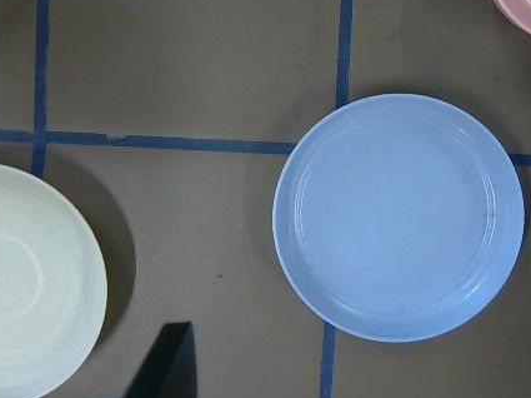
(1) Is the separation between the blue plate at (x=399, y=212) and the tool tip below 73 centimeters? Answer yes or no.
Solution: Yes.
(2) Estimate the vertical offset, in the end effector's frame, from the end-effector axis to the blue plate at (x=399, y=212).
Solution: 5.1 centimeters down.
